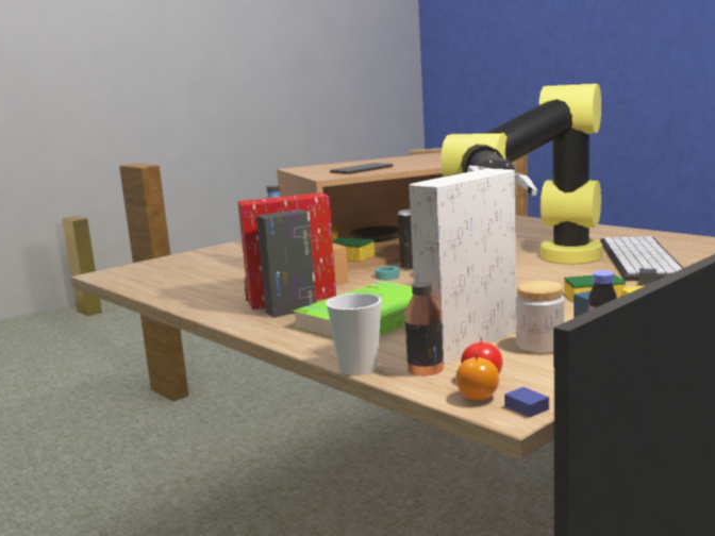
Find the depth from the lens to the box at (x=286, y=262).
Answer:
1.45 m
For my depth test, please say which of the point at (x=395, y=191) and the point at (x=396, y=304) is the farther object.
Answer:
The point at (x=395, y=191)
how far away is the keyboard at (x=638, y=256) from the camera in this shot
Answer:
1.66 m
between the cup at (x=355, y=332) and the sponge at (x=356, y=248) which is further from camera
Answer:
The sponge
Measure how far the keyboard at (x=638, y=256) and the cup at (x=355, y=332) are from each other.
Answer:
0.83 m
